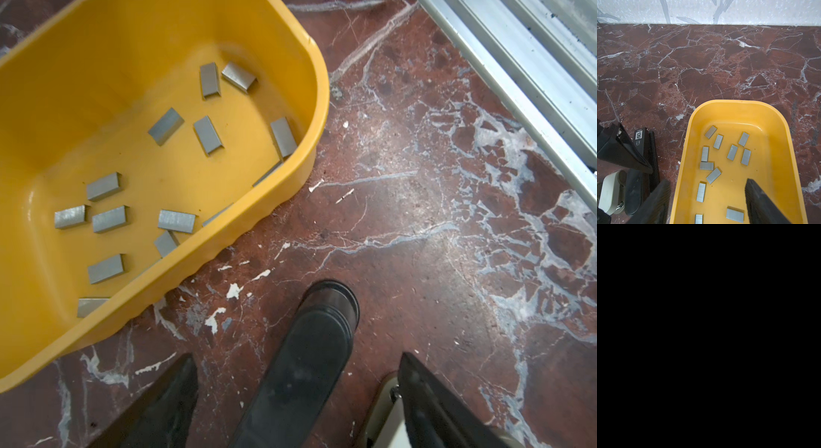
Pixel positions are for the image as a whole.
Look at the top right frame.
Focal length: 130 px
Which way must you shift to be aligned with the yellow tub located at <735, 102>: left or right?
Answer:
Right.
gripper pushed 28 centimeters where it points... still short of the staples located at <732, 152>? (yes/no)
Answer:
No.
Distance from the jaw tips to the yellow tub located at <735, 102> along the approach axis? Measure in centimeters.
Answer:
About 15.6 centimeters.
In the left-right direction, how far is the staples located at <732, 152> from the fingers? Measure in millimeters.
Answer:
Right 54 millimeters.
